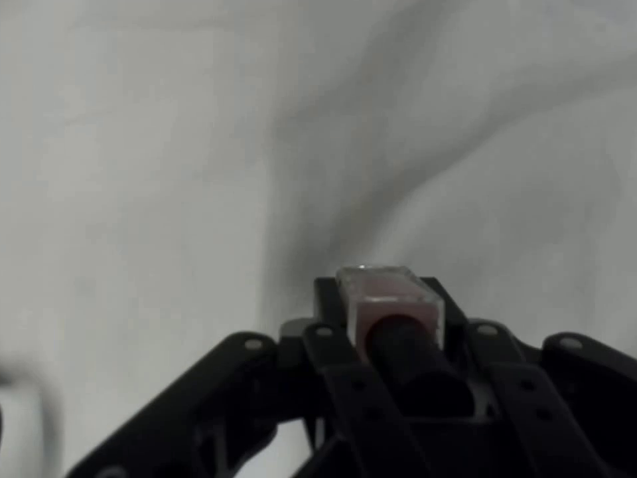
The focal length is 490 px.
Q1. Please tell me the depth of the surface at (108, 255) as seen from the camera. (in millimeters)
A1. ~208 mm

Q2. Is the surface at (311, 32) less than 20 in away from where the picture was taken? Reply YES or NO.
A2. YES

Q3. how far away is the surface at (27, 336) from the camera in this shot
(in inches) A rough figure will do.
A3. ~8 in

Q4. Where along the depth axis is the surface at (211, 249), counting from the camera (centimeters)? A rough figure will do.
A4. ~21 cm

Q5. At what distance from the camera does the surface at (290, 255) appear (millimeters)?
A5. ~209 mm

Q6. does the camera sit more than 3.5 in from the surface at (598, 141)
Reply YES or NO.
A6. YES

